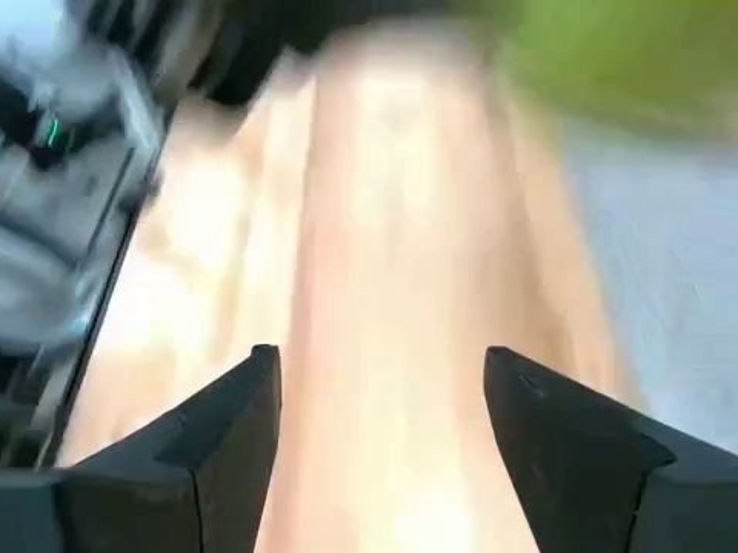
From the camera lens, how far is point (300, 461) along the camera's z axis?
9.28 inches

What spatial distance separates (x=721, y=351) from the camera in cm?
17.8

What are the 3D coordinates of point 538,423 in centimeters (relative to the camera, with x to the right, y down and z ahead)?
(2.8, 2.4, 8.4)

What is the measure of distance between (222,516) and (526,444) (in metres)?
0.053

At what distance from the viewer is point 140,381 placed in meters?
0.330

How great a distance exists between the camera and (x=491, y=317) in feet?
0.750

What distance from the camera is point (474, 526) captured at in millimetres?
185

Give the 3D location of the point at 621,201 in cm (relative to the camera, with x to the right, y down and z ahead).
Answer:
(11.2, -3.3, 22.7)

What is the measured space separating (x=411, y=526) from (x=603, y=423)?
5.80 inches

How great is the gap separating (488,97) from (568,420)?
0.270 m

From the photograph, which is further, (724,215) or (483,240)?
(483,240)

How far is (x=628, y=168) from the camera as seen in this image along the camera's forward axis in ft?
0.769

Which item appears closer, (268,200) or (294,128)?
(268,200)

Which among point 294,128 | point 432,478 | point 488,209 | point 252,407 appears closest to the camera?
point 252,407

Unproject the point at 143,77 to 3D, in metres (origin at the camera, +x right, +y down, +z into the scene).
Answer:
(-0.064, -0.057, 0.139)

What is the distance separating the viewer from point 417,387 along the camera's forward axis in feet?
0.745

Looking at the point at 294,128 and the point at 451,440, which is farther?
the point at 294,128

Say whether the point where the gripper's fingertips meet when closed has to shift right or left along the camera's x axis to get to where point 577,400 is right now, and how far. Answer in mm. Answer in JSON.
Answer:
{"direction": "right", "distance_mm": 28}

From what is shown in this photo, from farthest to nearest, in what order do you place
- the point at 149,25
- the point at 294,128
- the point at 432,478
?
the point at 294,128
the point at 432,478
the point at 149,25

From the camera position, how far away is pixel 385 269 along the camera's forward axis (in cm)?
27.6

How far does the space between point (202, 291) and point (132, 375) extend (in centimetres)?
7.5

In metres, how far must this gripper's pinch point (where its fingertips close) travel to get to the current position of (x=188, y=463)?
0.058

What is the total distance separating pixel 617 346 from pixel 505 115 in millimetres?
155

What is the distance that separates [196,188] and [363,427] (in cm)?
29.9

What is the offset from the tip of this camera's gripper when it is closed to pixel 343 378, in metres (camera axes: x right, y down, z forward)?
(-0.018, 0.032, 0.140)

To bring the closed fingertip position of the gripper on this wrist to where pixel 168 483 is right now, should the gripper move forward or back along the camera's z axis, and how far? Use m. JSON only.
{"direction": "back", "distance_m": 0.058}

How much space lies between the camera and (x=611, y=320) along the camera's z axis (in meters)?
0.202
